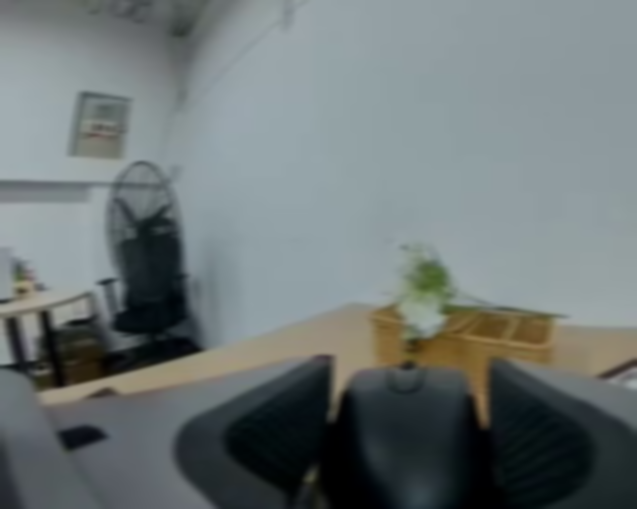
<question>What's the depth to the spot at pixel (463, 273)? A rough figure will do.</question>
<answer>Approximately 0.66 m.</answer>
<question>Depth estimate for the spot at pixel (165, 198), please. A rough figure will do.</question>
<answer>About 1.45 m from the camera.</answer>
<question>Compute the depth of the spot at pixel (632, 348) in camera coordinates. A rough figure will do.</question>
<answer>0.29 m from the camera.</answer>
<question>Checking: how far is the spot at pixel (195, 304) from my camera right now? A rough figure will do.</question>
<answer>Looks like 2.31 m.</answer>
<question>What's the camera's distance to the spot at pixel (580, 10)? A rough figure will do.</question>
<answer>I'd estimate 0.32 m.</answer>
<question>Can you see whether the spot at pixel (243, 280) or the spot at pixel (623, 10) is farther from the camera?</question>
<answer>I'd go with the spot at pixel (243, 280).</answer>
